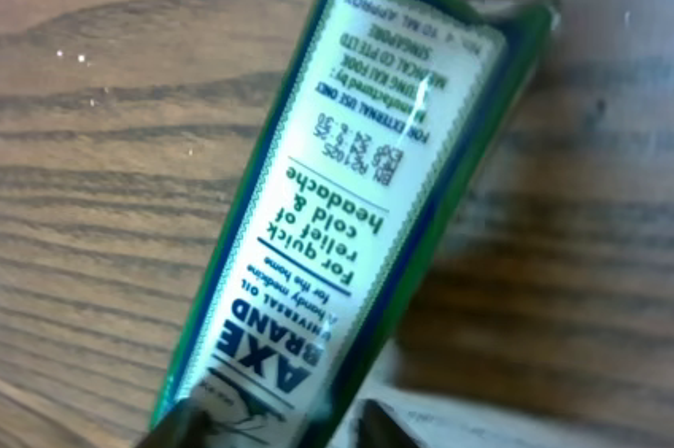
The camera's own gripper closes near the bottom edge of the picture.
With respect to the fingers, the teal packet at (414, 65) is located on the right.
